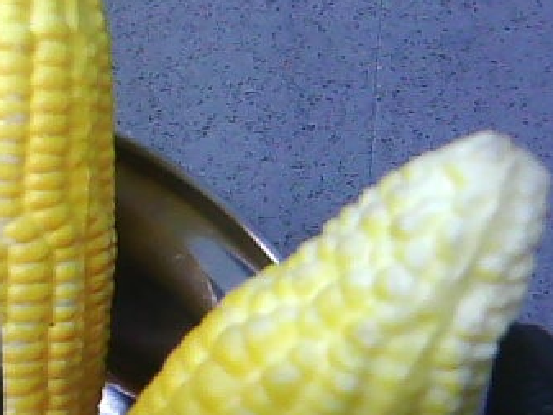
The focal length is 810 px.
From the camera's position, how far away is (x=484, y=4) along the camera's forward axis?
433 mm

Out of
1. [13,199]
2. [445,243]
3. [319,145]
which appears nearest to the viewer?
[445,243]

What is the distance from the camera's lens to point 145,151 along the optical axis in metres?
0.183

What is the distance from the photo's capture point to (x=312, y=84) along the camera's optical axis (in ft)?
1.306

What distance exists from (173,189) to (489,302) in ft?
0.338

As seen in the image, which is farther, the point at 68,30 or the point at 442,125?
the point at 442,125

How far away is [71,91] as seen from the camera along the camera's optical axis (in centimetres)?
15.1

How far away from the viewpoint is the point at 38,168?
147 mm

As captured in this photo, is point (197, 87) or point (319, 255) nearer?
point (319, 255)

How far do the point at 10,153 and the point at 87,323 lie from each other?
0.041m

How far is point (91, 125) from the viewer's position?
15.5 cm

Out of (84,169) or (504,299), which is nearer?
(504,299)

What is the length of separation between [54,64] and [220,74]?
0.852 ft

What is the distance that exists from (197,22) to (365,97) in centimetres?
10.2

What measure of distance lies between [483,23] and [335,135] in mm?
112

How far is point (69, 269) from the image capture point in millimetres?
157

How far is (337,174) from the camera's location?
1.188 feet

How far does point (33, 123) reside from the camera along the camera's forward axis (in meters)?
0.146

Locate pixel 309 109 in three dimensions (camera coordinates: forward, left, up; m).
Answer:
(0.387, -0.016, 0.047)

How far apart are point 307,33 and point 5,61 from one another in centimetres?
29.3

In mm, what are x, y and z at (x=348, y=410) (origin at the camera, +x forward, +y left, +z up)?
(90, -8, -22)

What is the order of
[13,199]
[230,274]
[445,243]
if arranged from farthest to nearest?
[230,274] > [13,199] > [445,243]

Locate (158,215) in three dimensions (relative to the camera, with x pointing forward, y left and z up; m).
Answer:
(0.178, 0.026, -0.002)
